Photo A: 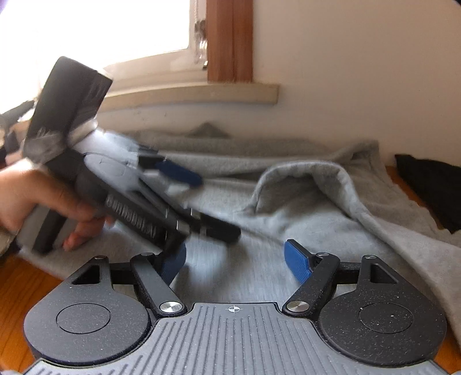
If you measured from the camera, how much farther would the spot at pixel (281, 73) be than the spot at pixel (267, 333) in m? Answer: 0.234 m
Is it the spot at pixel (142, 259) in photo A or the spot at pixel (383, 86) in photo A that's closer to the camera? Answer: The spot at pixel (142, 259) in photo A
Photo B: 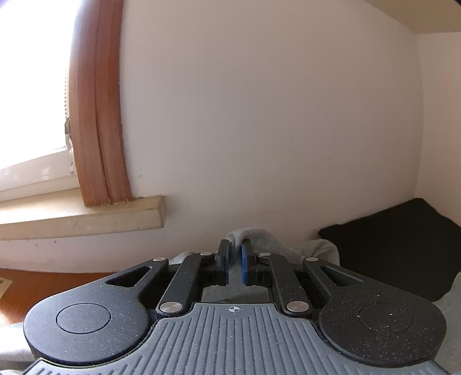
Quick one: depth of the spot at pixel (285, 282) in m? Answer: 0.070 m
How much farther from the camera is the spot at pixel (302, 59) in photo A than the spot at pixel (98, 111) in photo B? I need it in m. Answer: 0.064 m
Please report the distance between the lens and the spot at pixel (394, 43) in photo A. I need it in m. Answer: 0.210 m
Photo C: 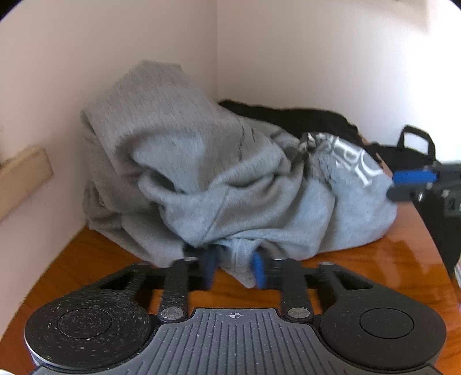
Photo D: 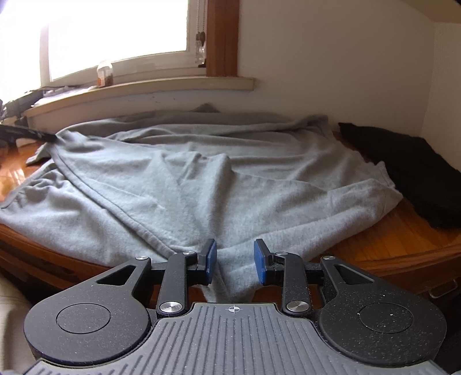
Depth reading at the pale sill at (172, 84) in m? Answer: 0.440 m
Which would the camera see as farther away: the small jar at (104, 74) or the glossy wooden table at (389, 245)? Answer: The small jar
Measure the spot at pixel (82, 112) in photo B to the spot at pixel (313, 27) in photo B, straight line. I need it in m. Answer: 0.340 m
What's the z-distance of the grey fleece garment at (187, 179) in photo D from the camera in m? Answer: 0.265 m
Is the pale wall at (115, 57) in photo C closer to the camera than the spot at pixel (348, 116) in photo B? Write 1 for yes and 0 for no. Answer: 1
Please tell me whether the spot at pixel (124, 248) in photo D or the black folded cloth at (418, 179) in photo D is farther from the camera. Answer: The black folded cloth at (418, 179) in photo D
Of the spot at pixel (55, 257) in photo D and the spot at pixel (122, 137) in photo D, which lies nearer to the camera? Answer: The spot at pixel (55, 257) in photo D
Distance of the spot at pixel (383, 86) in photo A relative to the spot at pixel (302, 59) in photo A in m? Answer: 0.138 m
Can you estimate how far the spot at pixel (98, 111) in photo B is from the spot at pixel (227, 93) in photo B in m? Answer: 0.159 m
